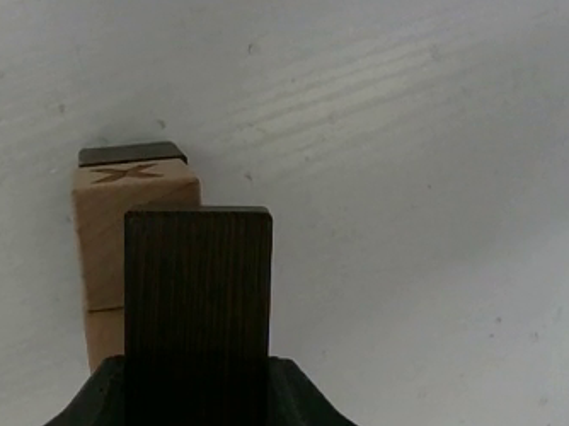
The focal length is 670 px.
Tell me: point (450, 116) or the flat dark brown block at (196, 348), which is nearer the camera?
The flat dark brown block at (196, 348), I think.
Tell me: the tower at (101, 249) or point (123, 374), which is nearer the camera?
Point (123, 374), I think.
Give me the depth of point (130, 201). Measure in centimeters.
Roughly 15.1 cm from the viewpoint.
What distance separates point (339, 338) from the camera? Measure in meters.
I'd say 0.236 m.
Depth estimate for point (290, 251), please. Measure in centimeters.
It's about 22.3 cm away.
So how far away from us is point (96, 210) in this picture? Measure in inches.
It's about 5.9 in away.
